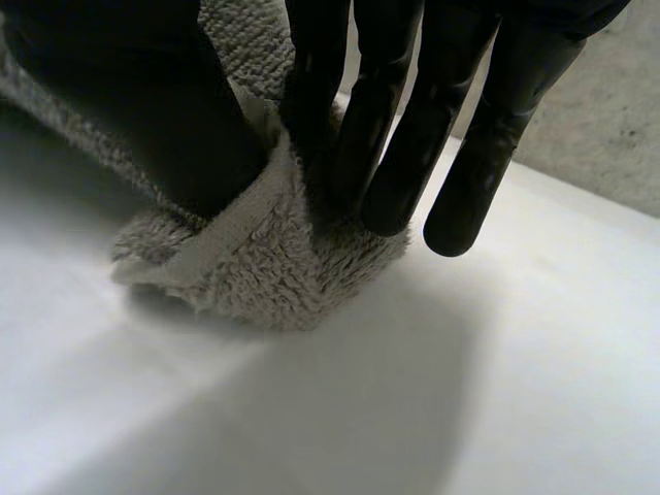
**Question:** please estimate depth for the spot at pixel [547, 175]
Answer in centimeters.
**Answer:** Roughly 52.1 centimeters.

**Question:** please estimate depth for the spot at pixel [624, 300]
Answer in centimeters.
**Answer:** Roughly 21.0 centimeters.

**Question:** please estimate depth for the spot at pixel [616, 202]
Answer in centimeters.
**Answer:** Roughly 48.6 centimeters.

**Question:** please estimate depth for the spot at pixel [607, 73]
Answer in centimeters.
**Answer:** Roughly 46.3 centimeters.

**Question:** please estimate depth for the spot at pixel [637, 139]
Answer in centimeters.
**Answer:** Roughly 46.3 centimeters.

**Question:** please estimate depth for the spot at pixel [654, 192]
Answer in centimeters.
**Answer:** Roughly 46.6 centimeters.

